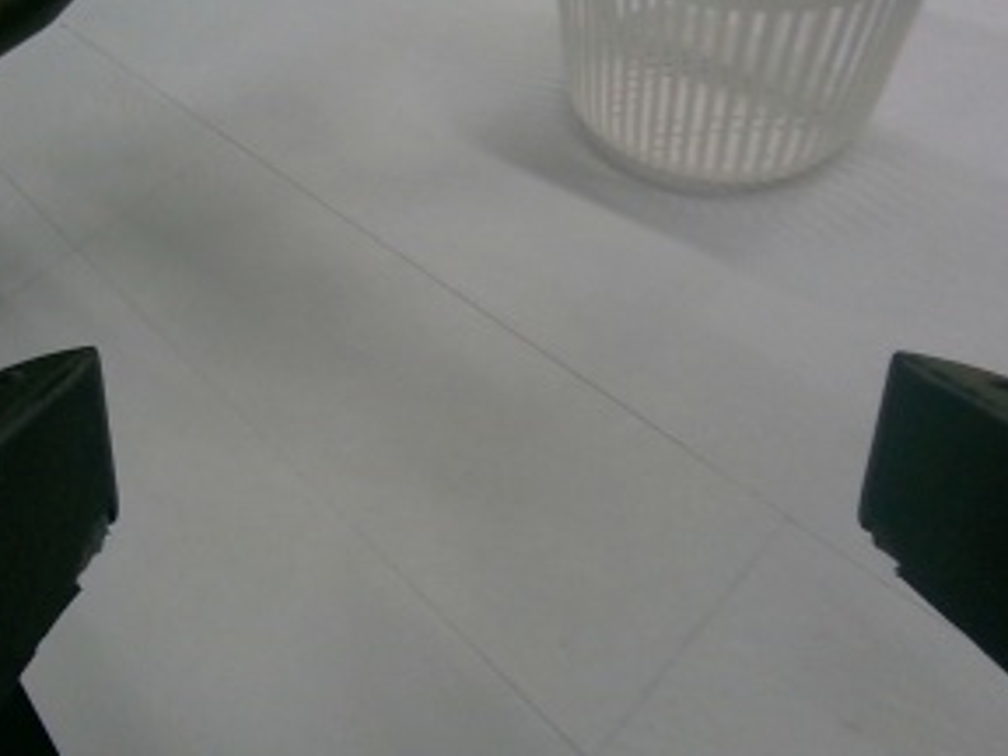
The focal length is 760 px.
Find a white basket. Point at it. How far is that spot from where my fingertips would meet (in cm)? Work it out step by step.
Where the fingertips would meet: at (474, 394), depth ≈ 11.2 cm
White basket: at (740, 15), depth ≈ 23.9 cm
Ahead = object depth − fingertip depth = 23.9 − 11.2 = 12.7 cm
Right of the fingertips ≈ 9.4 cm
Down from the fingertips ≈ -11.0 cm
Total distance = √(ahead² + right² + down²) = √(12.7² + 9.4² + (-11.0)²) = 19.3 cm
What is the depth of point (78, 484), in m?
0.082
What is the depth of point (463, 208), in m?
0.328
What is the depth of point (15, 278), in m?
0.359
